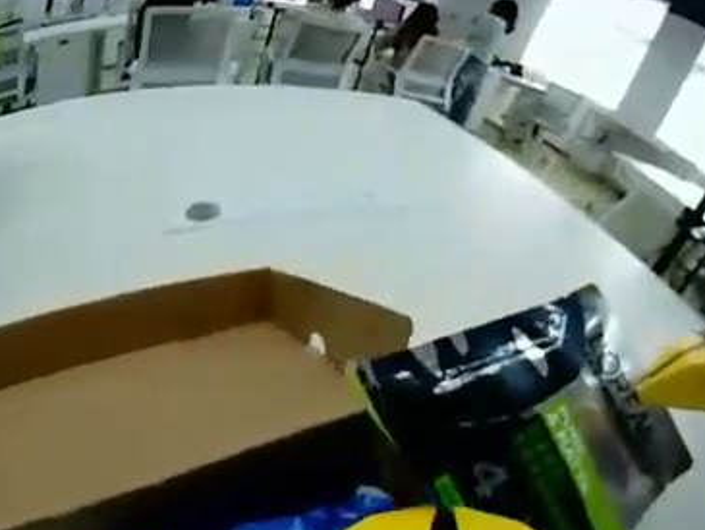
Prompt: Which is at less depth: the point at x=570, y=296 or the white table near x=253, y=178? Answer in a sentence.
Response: The point at x=570, y=296 sits closer.

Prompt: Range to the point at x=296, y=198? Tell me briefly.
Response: Estimated at 19.5 in.

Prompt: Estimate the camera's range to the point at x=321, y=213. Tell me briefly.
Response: Looks like 18.8 in.

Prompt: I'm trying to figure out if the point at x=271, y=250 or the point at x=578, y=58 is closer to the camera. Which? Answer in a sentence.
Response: The point at x=271, y=250 is in front.

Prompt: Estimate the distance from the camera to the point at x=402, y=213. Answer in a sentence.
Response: It's about 20.6 in away.

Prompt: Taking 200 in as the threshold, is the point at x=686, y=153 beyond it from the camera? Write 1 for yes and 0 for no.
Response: 0

